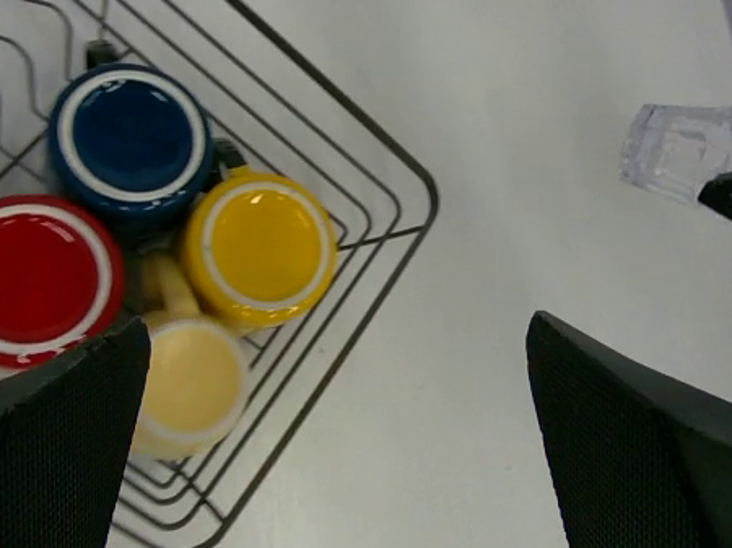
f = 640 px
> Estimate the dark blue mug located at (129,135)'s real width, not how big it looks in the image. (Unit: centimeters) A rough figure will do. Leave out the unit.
8
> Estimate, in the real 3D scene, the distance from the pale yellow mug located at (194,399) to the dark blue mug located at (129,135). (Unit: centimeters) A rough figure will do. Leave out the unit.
14
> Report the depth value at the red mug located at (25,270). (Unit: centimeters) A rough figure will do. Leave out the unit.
29
